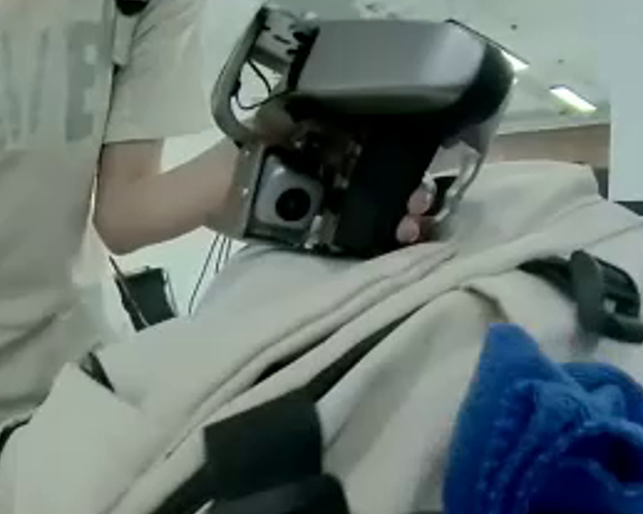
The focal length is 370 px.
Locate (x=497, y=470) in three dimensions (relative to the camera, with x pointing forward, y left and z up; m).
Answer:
(0.071, -0.038, -0.050)

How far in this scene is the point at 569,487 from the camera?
6.3 cm

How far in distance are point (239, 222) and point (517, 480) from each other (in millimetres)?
162

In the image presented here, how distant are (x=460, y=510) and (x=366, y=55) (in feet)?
0.447

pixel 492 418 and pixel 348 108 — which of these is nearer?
pixel 492 418

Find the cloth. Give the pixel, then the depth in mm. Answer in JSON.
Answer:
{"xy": [539, 433], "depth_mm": 70}

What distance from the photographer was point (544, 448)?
68 millimetres

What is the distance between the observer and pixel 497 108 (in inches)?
4.08

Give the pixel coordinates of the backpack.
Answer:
[356, 356]

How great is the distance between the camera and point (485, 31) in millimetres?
3176

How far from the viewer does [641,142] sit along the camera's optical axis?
1.372 ft

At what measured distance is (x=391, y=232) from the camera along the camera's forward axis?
0.164 meters

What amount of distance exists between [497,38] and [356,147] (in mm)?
4055

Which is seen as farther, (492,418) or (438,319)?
(438,319)

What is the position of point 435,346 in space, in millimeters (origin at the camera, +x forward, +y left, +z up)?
(102, -31, -25)

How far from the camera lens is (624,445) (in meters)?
0.062

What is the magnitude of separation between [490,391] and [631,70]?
620 mm

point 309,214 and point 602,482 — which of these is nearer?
point 602,482

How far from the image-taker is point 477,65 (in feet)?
0.315
